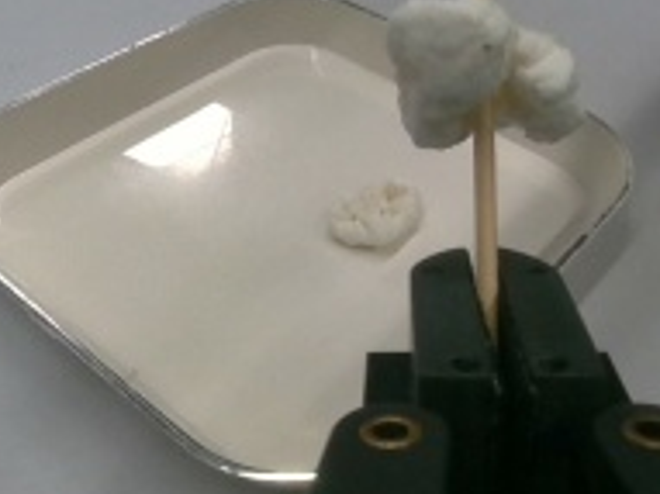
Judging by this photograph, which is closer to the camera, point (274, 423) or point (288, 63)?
point (274, 423)

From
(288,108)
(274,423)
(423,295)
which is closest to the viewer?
(423,295)

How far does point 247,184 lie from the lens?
22.3 centimetres

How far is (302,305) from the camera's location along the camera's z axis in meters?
0.191

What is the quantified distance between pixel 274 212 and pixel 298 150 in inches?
1.13

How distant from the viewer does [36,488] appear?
15.9cm

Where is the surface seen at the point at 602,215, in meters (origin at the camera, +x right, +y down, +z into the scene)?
(0.071, -0.008, 0.189)

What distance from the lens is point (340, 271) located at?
7.83 inches

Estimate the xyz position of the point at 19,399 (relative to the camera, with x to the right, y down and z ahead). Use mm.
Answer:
(-70, 34, 175)

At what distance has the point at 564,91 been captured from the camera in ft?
0.347

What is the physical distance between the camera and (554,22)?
0.978 ft

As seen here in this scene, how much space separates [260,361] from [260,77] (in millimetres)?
119

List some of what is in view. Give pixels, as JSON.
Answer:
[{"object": "thin wooden skewer", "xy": [485, 181]}]

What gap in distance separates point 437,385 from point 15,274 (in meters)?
0.154

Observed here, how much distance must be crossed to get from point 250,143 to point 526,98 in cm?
14.3

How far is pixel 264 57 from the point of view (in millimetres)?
272

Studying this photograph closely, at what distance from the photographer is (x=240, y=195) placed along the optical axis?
220 millimetres

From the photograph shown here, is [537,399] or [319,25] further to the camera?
[319,25]
